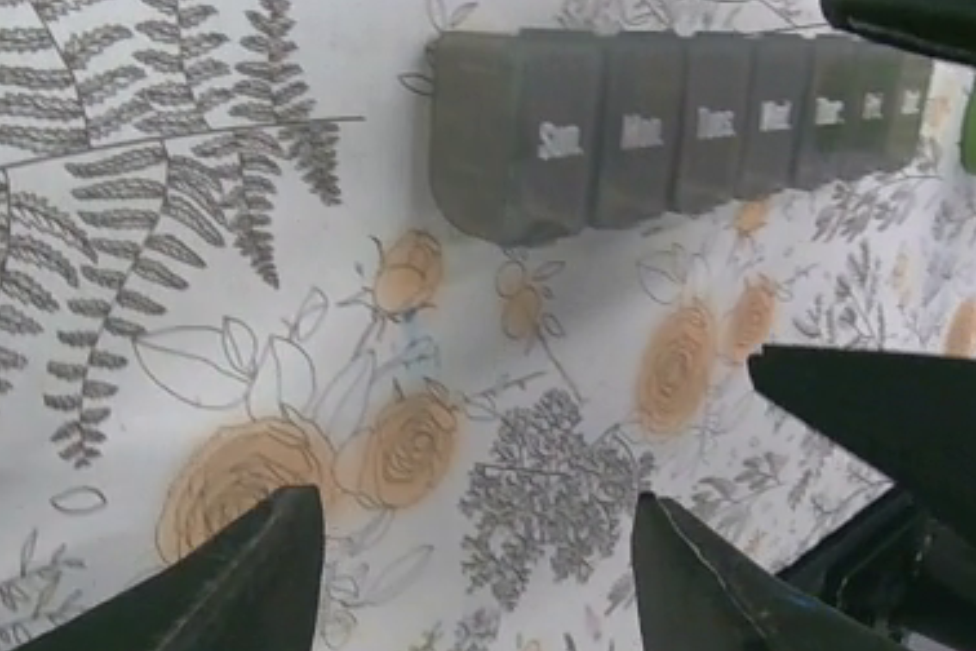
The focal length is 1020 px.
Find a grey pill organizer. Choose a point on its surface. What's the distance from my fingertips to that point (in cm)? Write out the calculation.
Where the fingertips would meet: pixel (476, 517), depth ≈ 14.9 cm
Grey pill organizer: pixel (566, 133), depth ≈ 19.3 cm
Ahead = object depth − fingertip depth = 19.3 − 14.9 = 4.4 cm
Right of the fingertips ≈ 1.7 cm
Down from the fingertips ≈ -6.8 cm
Total distance = √(ahead² + right² + down²) = √(4.4² + 1.7² + (-6.8)²) = 8.3 cm
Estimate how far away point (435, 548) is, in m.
0.24
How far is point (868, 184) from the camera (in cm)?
35.9
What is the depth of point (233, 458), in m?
0.19
